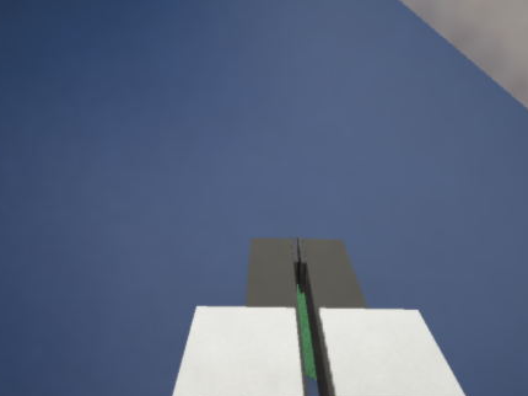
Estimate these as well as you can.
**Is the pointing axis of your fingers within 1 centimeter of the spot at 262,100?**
No.

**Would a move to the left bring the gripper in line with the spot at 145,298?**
Yes.

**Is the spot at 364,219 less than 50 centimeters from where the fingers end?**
Yes.

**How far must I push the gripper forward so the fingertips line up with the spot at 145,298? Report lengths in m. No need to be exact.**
Approx. 0.26 meters.

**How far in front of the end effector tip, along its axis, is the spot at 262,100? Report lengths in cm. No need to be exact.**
Approx. 43 centimeters.

